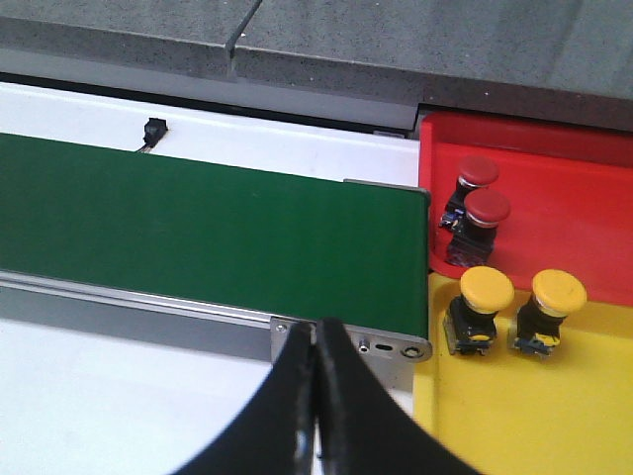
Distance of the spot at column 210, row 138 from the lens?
approximately 59.1 centimetres
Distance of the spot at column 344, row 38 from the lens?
approximately 57.6 centimetres
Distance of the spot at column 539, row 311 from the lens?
approximately 36.4 centimetres
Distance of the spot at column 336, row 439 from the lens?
approximately 7.0 centimetres
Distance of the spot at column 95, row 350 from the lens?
approximately 39.4 centimetres
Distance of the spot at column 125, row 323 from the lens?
approximately 41.0 centimetres
